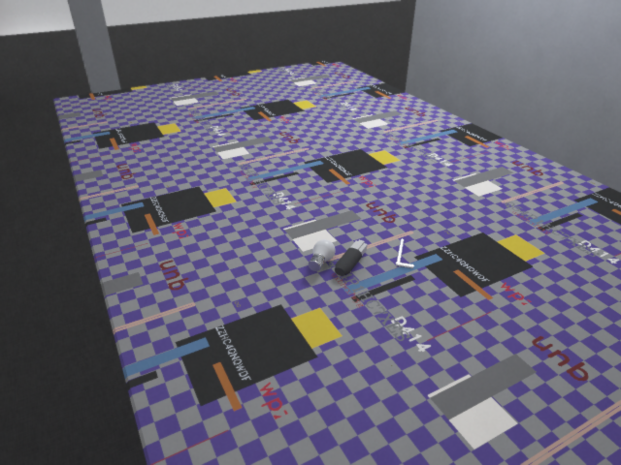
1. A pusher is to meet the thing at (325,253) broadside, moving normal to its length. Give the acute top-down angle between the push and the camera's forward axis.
Roughly 68°
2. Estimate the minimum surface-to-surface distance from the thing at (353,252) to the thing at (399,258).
Roughly 3 cm
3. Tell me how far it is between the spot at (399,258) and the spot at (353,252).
Roughly 4 cm
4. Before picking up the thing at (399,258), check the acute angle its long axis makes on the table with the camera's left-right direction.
Roughly 75°
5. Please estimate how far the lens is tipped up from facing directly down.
Roughly 55°
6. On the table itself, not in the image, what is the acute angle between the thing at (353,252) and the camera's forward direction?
Roughly 29°
